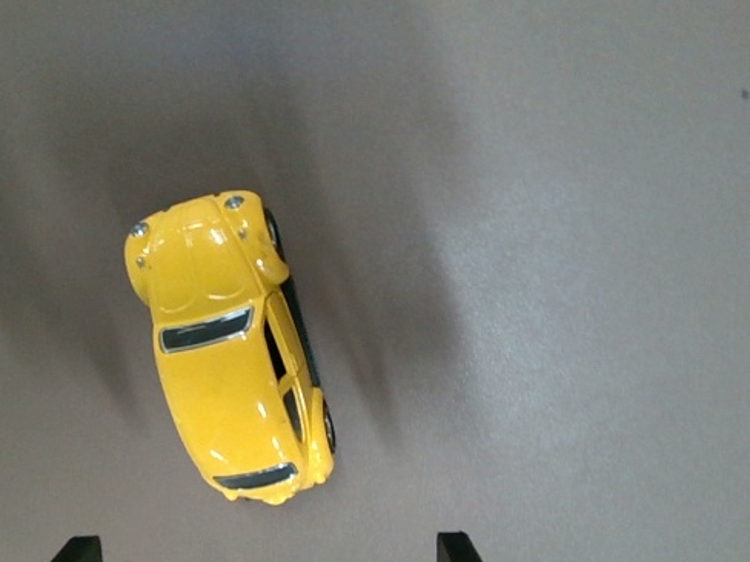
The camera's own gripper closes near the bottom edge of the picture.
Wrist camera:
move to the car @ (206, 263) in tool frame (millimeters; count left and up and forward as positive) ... (+19, +77, +16)
